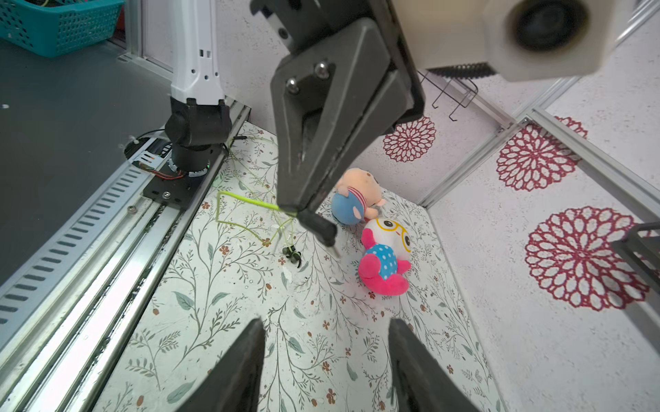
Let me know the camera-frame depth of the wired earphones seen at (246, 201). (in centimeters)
48.8 cm.
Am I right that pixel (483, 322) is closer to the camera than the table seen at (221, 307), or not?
No.
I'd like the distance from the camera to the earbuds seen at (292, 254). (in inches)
17.9 in.
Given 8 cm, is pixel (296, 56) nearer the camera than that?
No.
